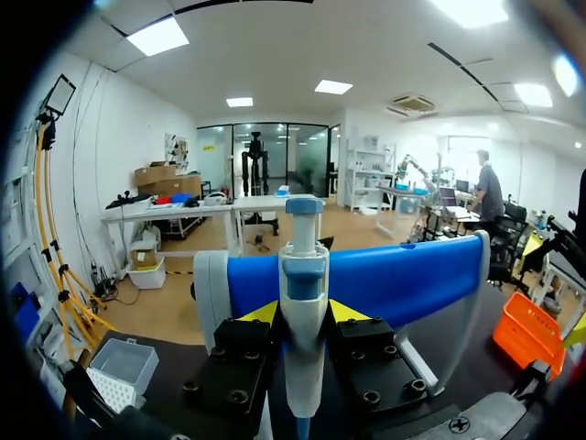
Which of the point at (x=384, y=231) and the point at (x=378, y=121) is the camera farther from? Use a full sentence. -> Out of the point at (x=384, y=231) and the point at (x=378, y=121), the one further from the camera is the point at (x=378, y=121).
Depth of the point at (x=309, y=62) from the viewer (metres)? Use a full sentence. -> The range from the camera to the point at (x=309, y=62) is 2.02 metres.
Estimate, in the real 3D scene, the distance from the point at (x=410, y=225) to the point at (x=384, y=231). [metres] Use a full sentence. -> The distance separating the point at (x=410, y=225) and the point at (x=384, y=231) is roughly 1.02 metres.
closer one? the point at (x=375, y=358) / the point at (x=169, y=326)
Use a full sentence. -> Between the point at (x=375, y=358) and the point at (x=169, y=326), the one closer to the camera is the point at (x=375, y=358).
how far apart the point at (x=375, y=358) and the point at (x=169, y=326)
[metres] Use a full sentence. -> Going straight from the point at (x=375, y=358) to the point at (x=169, y=326) covers 1.64 metres.
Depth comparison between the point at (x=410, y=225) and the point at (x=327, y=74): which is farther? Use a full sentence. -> Seen from the camera, of the point at (x=410, y=225) and the point at (x=327, y=74) the further one is the point at (x=410, y=225).
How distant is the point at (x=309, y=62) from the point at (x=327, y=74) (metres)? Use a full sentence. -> The distance of the point at (x=327, y=74) from the point at (x=309, y=62) is about 0.47 metres.
